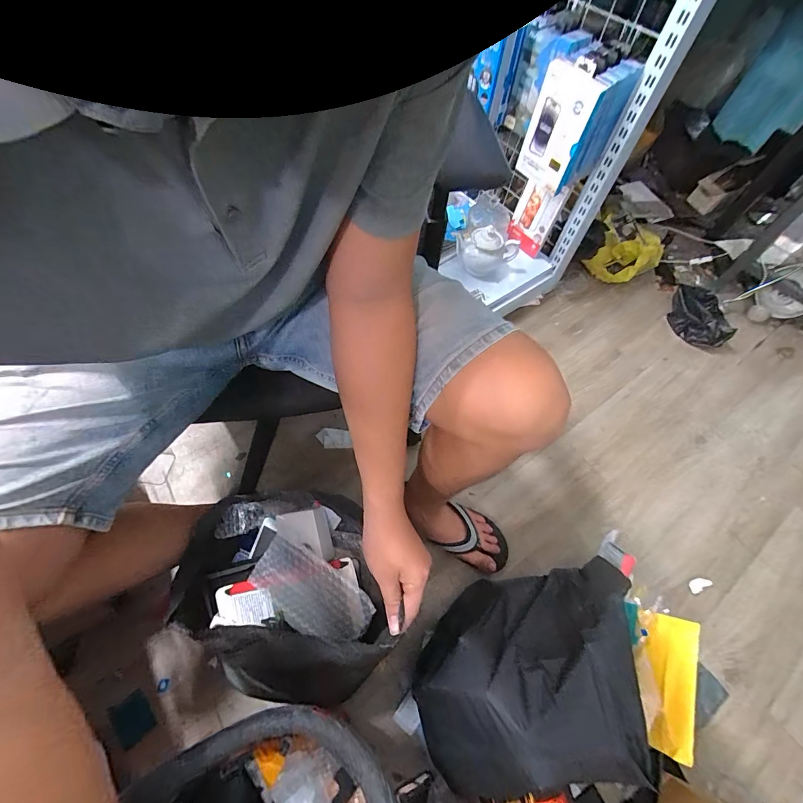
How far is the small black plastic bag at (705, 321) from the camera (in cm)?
114.0
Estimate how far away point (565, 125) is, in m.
0.80
